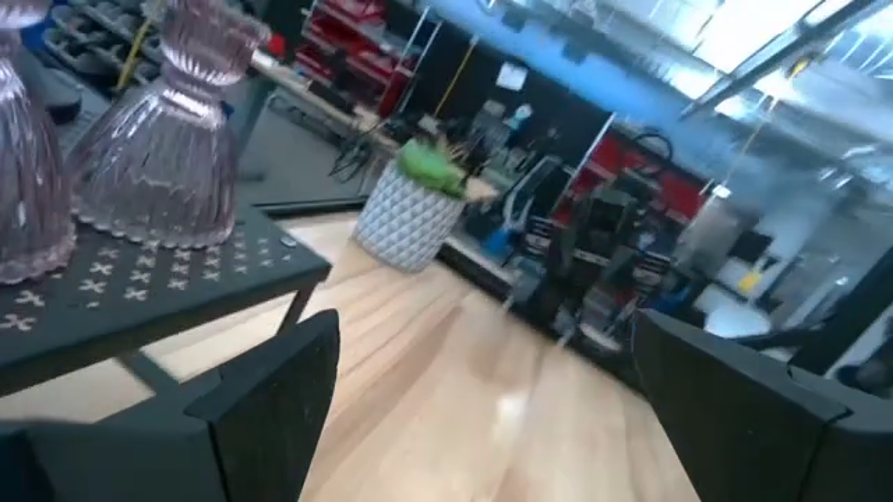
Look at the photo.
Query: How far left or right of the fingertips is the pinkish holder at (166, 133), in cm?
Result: 11.7 to the left
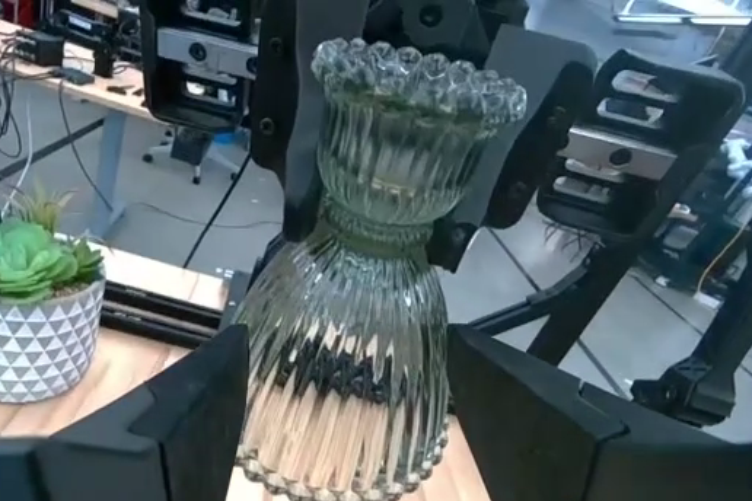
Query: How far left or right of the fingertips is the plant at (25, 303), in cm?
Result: 25.6 to the left
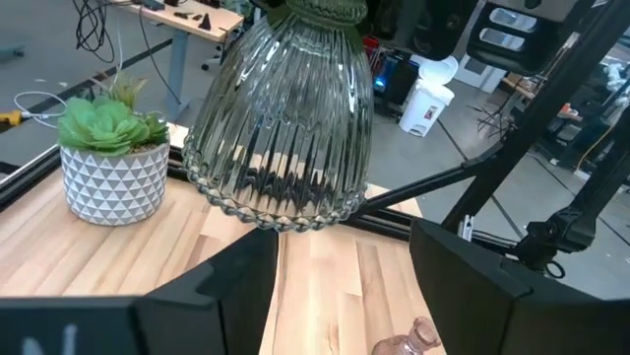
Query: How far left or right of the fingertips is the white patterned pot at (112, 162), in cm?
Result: 27.0 to the left
